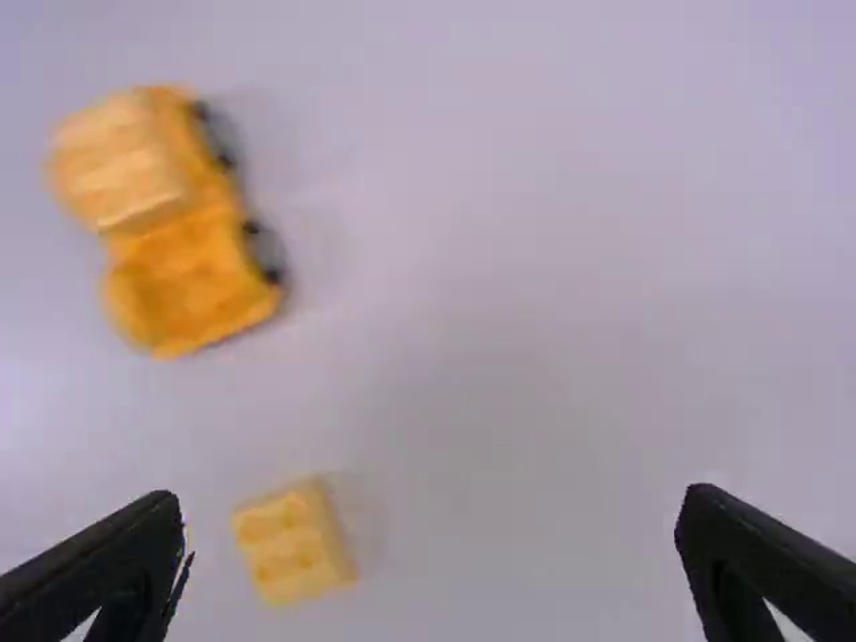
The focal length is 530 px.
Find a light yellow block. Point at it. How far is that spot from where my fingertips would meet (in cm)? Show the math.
Where the fingertips would meet: pixel (433, 519), depth ≈ 9.5 cm
Light yellow block: pixel (286, 534), depth ≈ 19.9 cm
Ahead = object depth − fingertip depth = 19.9 − 9.5 = 10.4 cm
Right of the fingertips ≈ -5.5 cm
Down from the fingertips ≈ 4.4 cm
Distance = √(ahead² + right² + down²) = √(10.4² + (-5.5)² + 4.4²) = 12.6 cm
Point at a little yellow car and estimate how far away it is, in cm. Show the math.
Position in the image: (141, 163)
Edges: (110, 96), (217, 340)
Apparent size = √((217 − 110)² + (340 − 96)²) = 266 px
Physical size ≈ 9.0 cm
Distance = focal length × physical size / apparent size = 530 × 9.0 / 266 = 17.9 cm
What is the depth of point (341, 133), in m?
0.210
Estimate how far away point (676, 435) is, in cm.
21.2
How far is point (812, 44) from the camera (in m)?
0.202
